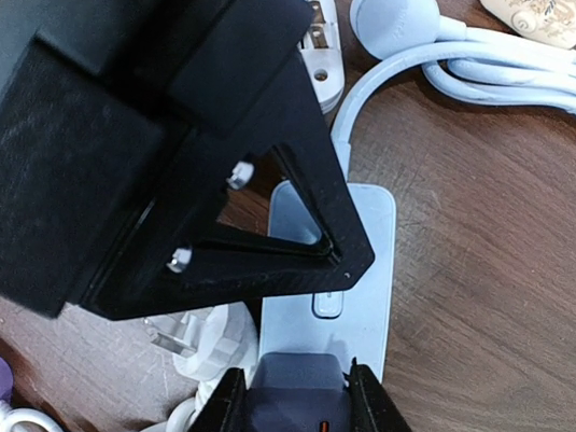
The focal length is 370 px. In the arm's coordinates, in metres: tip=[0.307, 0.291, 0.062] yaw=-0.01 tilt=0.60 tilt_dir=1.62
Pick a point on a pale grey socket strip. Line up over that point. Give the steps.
Pale grey socket strip: at (370, 300)
Where the gripper would land: (295, 385)
Error right in the picture ~ 0.025 m
Error up in the picture ~ 0.021 m
Picture right, in the arm's axes = (cos(yaw), sin(yaw)) = (cos(-0.01), sin(-0.01)) = (1.000, -0.010)
Picture up, in the arm's axes = (-sin(yaw), cos(yaw)) = (0.010, 1.000)
Move = error right * picture right + error up * picture up = 0.025 * (1.000, -0.010) + 0.021 * (0.010, 1.000) = (0.025, 0.021) m
Goal = tip + move = (0.307, 0.291) + (0.025, 0.021) = (0.332, 0.312) m
Distance to move = sqrt(0.025**2 + 0.021**2) = 0.033 m
Lined up already (within 0.02 m)? 0.033 >= 0.02, so no
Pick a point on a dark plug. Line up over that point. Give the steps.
Dark plug: at (290, 428)
Where the gripper would land: (295, 385)
Error right in the picture ~ 0.000 m
Error up in the picture ~ -0.006 m
Picture right, in the arm's axes = (cos(yaw), sin(yaw)) = (cos(-0.01), sin(-0.01)) = (1.000, -0.010)
Picture up, in the arm's axes = (-sin(yaw), cos(yaw)) = (0.010, 1.000)
Move = error right * picture right + error up * picture up = 0.000 * (1.000, -0.010) + (-0.006) * (0.010, 1.000) = (0.000, -0.006) m
Goal = tip + move = (0.307, 0.291) + (0.000, -0.006) = (0.307, 0.285) m
Distance to move = sqrt(0.000**2 + (-0.006)**2) = 0.006 m
Lined up already (within 0.02 m)? 0.006 < 0.02, so yes
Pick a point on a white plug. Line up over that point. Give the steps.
White plug: at (317, 41)
Where the gripper would land: (295, 385)
Error right in the picture ~ 0.011 m
Error up in the picture ~ 0.121 m
Picture right, in the arm's axes = (cos(yaw), sin(yaw)) = (cos(-0.01), sin(-0.01)) = (1.000, -0.010)
Picture up, in the arm's axes = (-sin(yaw), cos(yaw)) = (0.010, 1.000)
Move = error right * picture right + error up * picture up = 0.011 * (1.000, -0.010) + 0.121 * (0.010, 1.000) = (0.012, 0.121) m
Goal = tip + move = (0.307, 0.291) + (0.012, 0.121) = (0.319, 0.412) m
Distance to move = sqrt(0.012**2 + 0.121**2) = 0.122 m
Lined up already (within 0.02 m)? 0.122 >= 0.02, so no
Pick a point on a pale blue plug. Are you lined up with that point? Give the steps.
Pale blue plug: at (392, 18)
Where the gripper would land: (295, 385)
Error right in the picture ~ 0.041 m
Error up in the picture ~ 0.125 m
Picture right, in the arm's axes = (cos(yaw), sin(yaw)) = (cos(-0.01), sin(-0.01)) = (1.000, -0.010)
Picture up, in the arm's axes = (-sin(yaw), cos(yaw)) = (0.010, 1.000)
Move = error right * picture right + error up * picture up = 0.041 * (1.000, -0.010) + 0.125 * (0.010, 1.000) = (0.042, 0.125) m
Goal = tip + move = (0.307, 0.291) + (0.042, 0.125) = (0.349, 0.416) m
Distance to move = sqrt(0.042**2 + 0.125**2) = 0.132 m
Lined up (within 0.02 m)? 0.132 >= 0.02, so no
